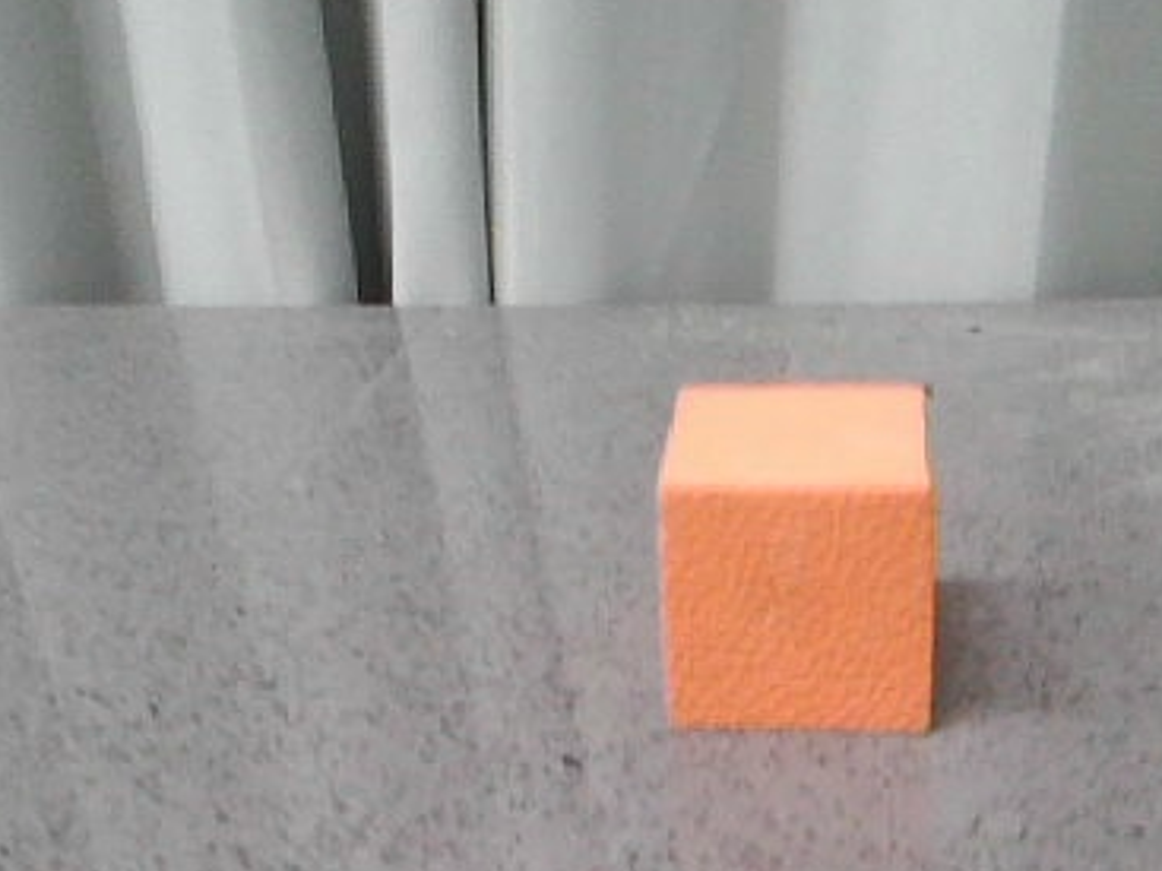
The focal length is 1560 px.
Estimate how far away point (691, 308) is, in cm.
65.6
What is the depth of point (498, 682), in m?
0.378
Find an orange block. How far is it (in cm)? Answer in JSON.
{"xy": [796, 486], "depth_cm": 32.5}
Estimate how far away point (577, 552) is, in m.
0.444
